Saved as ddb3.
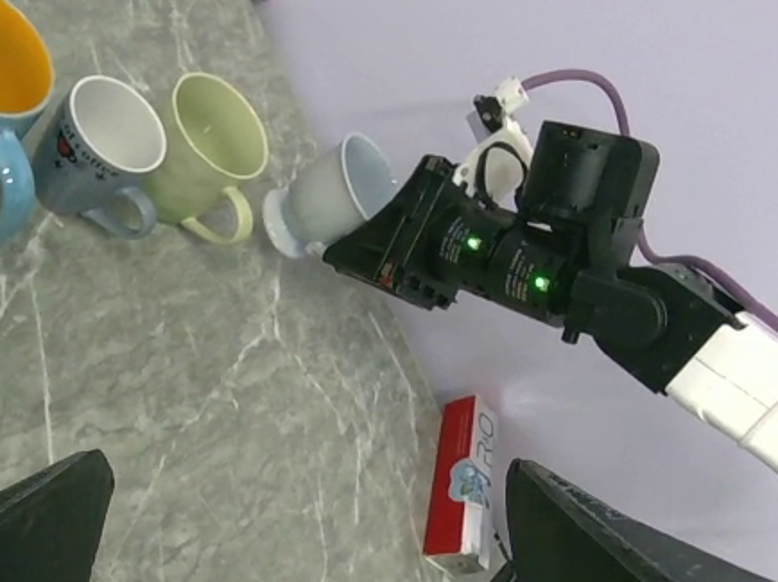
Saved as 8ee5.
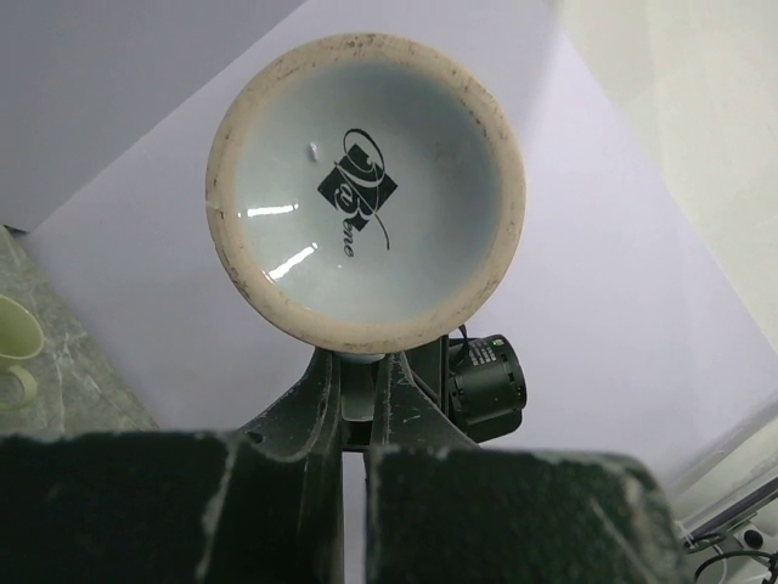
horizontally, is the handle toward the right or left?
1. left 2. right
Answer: 1. left
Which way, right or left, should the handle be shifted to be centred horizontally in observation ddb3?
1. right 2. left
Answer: 1. right
